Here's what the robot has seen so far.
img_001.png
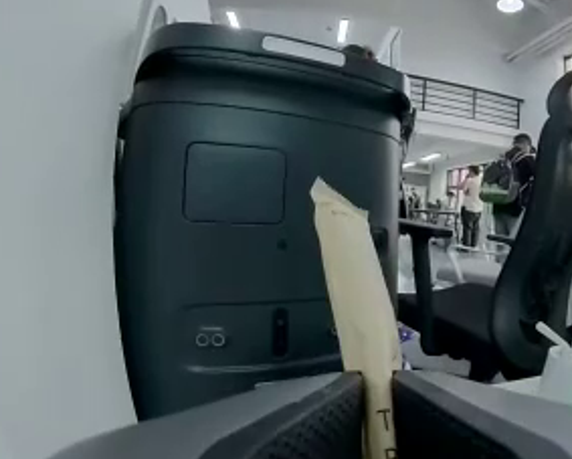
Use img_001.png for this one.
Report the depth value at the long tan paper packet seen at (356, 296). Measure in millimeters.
Around 114 mm.

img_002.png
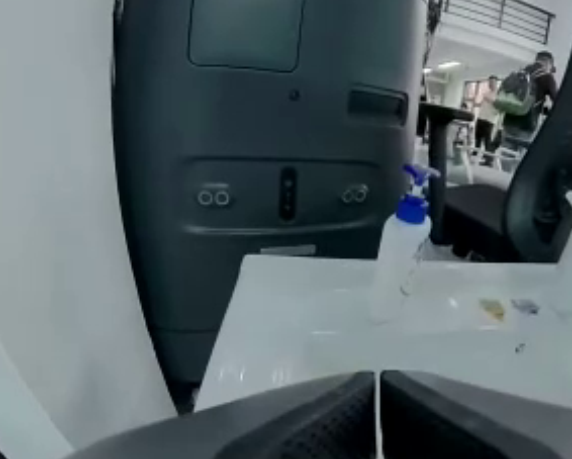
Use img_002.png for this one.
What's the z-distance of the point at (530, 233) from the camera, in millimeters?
Around 550 mm.

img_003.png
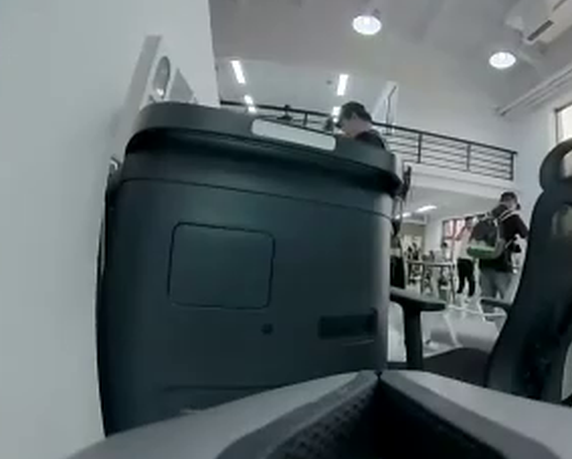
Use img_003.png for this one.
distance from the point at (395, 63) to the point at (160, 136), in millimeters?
Around 6011 mm.

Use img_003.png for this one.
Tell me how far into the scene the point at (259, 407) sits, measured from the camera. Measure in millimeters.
Around 84 mm.

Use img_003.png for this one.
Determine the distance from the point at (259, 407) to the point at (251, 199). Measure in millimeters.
Around 415 mm.

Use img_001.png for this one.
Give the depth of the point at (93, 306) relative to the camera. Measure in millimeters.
Around 374 mm.

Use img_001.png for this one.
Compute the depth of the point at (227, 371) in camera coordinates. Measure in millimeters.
Around 502 mm.

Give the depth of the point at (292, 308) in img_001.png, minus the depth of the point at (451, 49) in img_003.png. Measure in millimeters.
-4273 mm.

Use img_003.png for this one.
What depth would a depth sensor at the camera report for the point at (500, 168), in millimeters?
Around 5482 mm.

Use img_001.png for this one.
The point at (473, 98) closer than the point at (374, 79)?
No.

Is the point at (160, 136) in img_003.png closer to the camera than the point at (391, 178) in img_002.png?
Yes.

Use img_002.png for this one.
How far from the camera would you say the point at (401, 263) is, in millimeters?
Around 289 mm.

